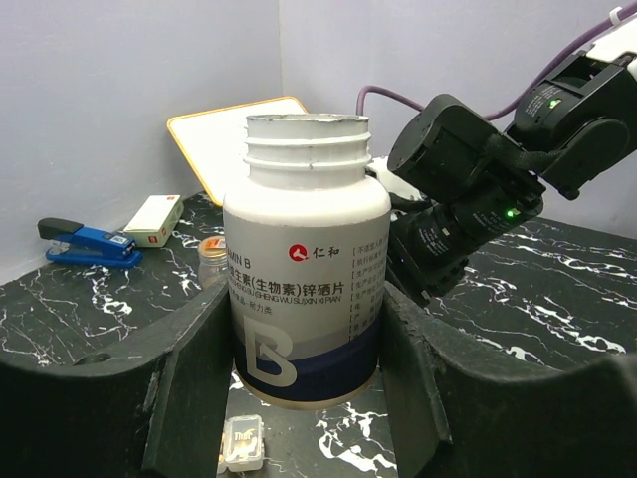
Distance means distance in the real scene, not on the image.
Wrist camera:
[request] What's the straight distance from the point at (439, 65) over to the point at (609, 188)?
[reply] 34cm
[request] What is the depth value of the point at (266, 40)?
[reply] 84cm
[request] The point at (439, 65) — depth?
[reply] 69cm
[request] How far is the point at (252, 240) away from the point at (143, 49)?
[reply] 68cm
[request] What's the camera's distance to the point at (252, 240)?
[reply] 10cm
